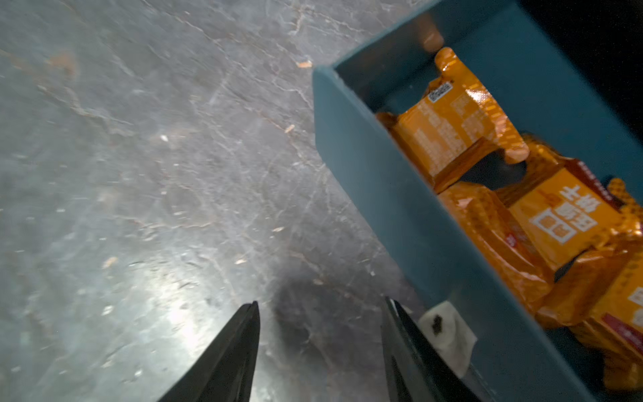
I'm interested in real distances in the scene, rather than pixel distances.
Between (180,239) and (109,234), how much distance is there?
0.122 ft

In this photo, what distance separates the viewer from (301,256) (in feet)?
0.394

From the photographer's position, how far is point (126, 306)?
113mm

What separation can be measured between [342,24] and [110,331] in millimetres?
205

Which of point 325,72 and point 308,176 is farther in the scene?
point 308,176

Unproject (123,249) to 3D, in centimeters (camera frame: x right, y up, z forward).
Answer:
(-10.1, -2.7, 11.8)

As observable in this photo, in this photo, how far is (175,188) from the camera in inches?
4.88

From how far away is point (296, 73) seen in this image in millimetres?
137

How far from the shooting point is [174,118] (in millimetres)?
130

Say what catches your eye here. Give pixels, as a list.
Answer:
- pale tab handle (446, 330)

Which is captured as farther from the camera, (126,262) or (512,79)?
(512,79)

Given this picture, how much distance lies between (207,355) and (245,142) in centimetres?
9.6

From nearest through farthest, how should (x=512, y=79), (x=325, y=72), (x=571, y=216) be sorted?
(x=325, y=72) < (x=571, y=216) < (x=512, y=79)

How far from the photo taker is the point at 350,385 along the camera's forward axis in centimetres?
11.1

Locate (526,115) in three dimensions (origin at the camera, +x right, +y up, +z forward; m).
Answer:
(0.125, 0.044, 0.134)

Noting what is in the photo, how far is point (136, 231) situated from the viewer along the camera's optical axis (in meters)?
0.119

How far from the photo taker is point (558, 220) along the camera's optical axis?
101 mm

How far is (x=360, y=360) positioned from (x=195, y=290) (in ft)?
0.297
